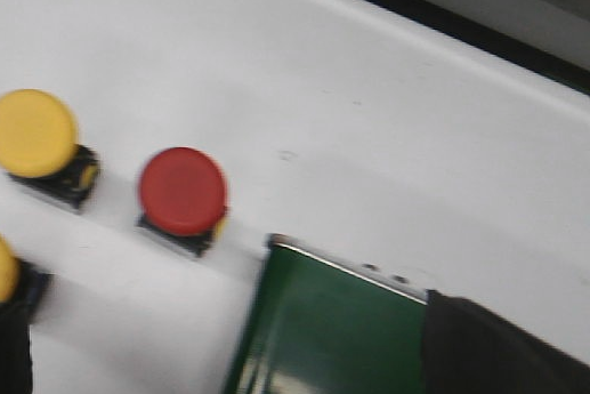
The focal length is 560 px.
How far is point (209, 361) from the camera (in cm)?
28.7
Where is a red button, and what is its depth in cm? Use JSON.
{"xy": [183, 190], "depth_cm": 23.2}
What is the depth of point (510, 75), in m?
0.352
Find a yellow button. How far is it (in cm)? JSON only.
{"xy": [31, 133], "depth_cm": 23.1}
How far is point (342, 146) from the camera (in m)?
0.326
